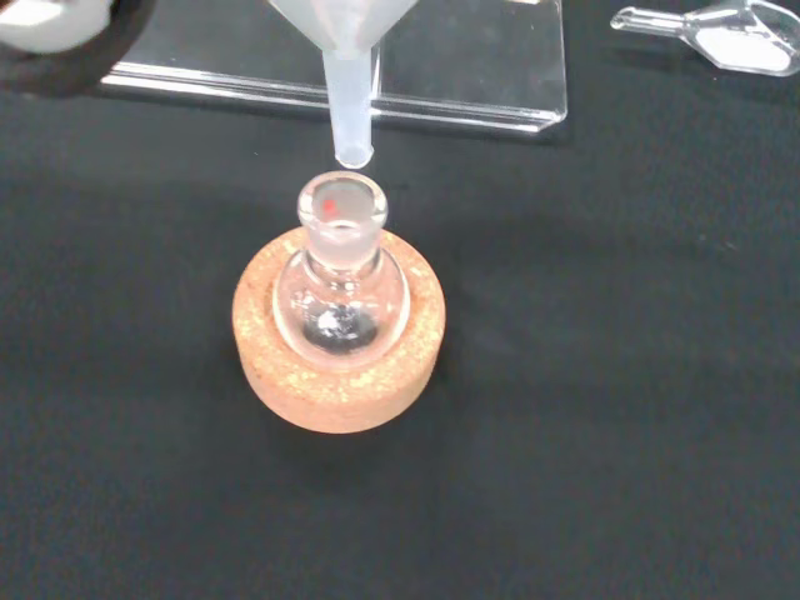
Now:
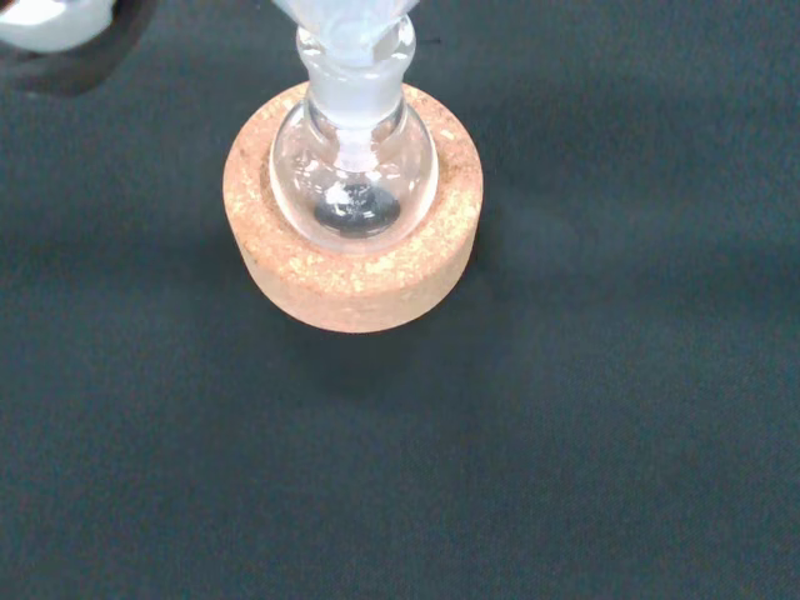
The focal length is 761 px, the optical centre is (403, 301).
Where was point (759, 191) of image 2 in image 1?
[664, 316]
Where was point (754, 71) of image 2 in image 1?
[660, 217]
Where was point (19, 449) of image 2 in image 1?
[49, 536]
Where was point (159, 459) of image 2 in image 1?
[170, 544]
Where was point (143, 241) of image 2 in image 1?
[156, 354]
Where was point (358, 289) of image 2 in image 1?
[344, 400]
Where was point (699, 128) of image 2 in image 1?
[616, 263]
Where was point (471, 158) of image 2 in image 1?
[436, 291]
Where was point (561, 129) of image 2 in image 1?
[506, 262]
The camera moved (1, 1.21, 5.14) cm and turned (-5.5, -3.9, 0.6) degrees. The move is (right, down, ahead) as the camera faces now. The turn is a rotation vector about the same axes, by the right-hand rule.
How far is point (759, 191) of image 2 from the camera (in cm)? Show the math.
Same point in image 1: (664, 316)
Lens distortion: small
With the camera's turn undone = (664, 316) rotated by (5.5, 3.9, -0.6) degrees = (724, 239)
Parallax in y = 239 - 191 = 48 px
Pixels from centre = 239 - 301 = -62 px
Depth = (focal length * move down - pixels from centre * move ahead) / parallax = (761 * 1.21 - (-62) * 5.14) / 48 = (920.81 - (-318.68)) / 48 = 1239.49 / 48 = 25.8 cm
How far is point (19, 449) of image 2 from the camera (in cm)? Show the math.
Same point in image 1: (49, 536)
Lens distortion: small
With the camera's turn undone = (49, 536) rotated by (5.5, 3.9, -0.6) degrees = (120, 456)
Parallax in x = 120 - 19 = 101 px
Pixels from centre = 120 - 403 = -283 px
Depth = (focal length * move right - pixels from centre * move ahead) / parallax = (761 * 1 - (-283) * 5.14) / 101 = (761 - (-1454.62)) / 101 = 2215.62 / 101 = 21.9 cm
